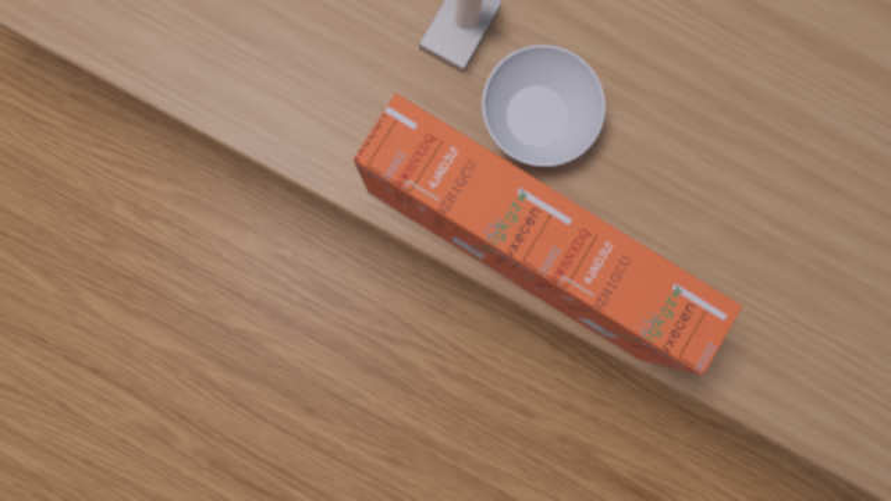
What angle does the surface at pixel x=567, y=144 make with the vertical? roughly 37 deg
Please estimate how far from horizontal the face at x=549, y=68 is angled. roughly 54 deg
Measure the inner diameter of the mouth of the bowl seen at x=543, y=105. roughly 94 mm
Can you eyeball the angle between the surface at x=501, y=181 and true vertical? roughly 90 deg
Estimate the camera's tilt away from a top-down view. roughly 5 deg
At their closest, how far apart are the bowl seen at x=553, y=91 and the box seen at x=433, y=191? roughly 30 mm
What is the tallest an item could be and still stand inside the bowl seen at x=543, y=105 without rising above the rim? roughly 33 mm
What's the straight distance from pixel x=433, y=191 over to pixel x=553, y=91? roughly 205 mm
